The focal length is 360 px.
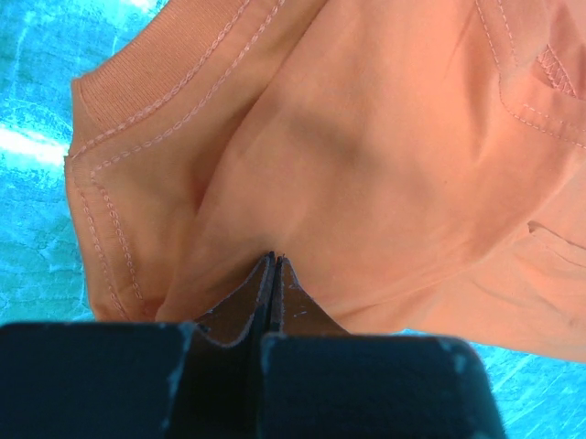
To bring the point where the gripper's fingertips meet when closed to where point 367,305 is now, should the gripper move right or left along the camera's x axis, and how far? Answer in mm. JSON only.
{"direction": "right", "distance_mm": 46}

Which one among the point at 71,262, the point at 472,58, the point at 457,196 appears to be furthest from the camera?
the point at 457,196

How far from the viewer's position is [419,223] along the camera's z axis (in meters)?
0.174

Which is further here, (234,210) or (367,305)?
(367,305)

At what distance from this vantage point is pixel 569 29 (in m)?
0.167

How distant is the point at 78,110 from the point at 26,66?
0.017m

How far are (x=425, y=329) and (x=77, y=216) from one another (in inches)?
7.66

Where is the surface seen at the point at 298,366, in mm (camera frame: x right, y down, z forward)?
(1, 13, 32)

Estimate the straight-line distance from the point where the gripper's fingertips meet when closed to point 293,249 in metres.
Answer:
0.011

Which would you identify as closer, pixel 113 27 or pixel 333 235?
pixel 113 27

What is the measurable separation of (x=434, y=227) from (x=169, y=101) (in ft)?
0.441

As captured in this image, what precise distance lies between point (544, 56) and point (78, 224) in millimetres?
215

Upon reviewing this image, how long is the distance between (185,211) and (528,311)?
0.243 m

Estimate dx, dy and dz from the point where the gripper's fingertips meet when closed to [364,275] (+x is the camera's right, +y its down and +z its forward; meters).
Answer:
(0.041, 0.008, 0.024)

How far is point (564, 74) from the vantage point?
6.94 inches

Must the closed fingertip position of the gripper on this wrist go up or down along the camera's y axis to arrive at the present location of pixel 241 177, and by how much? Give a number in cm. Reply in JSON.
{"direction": "up", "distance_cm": 3.4}

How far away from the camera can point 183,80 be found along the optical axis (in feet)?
0.381

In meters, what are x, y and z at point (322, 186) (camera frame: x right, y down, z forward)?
(0.013, -0.015, 0.151)

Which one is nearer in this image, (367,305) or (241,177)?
(241,177)

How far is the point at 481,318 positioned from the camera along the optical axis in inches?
9.22

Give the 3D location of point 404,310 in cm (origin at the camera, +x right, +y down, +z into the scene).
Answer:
(6.3, 5.0, 19.9)

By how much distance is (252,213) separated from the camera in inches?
5.57

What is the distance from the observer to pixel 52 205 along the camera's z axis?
0.118 meters

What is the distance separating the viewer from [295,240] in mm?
156

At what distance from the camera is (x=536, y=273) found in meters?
0.234

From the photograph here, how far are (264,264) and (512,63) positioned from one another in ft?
0.472

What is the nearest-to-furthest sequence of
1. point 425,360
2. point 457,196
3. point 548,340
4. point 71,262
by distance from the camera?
point 425,360, point 71,262, point 457,196, point 548,340
